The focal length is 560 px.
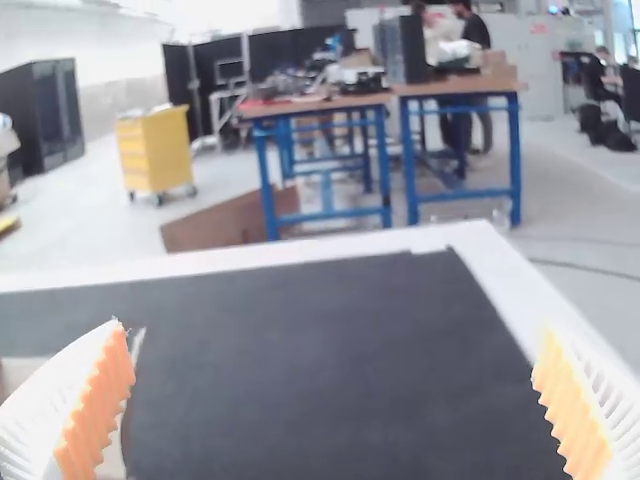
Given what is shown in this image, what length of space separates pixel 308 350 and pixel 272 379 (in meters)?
0.08

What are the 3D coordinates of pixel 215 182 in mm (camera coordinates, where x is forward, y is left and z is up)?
(5933, 1229, 764)

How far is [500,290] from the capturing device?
0.81m

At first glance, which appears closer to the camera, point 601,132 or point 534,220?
point 534,220

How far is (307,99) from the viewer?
120.18 inches

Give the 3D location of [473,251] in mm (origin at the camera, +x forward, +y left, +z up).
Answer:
(976, -265, 1)

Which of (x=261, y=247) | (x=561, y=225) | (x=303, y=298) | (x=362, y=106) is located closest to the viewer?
(x=303, y=298)

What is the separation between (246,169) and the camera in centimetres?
643.9

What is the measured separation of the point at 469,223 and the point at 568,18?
802.4 cm

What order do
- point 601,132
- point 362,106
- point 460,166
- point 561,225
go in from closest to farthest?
point 362,106 < point 561,225 < point 460,166 < point 601,132

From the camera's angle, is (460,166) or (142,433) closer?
(142,433)

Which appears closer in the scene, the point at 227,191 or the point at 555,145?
the point at 227,191

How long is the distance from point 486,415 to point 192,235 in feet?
9.13

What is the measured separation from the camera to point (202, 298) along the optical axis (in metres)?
0.90

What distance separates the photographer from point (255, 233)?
3.55 m

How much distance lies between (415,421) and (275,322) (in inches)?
12.24

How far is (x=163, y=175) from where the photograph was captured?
518.3 centimetres

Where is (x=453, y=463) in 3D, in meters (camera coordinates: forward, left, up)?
(0.465, -0.117, -0.196)

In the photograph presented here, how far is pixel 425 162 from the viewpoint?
15.290ft

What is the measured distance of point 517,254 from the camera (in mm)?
934

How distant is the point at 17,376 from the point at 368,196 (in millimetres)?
4141

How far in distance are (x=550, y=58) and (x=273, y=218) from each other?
6.33 metres

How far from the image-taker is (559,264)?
9.527ft
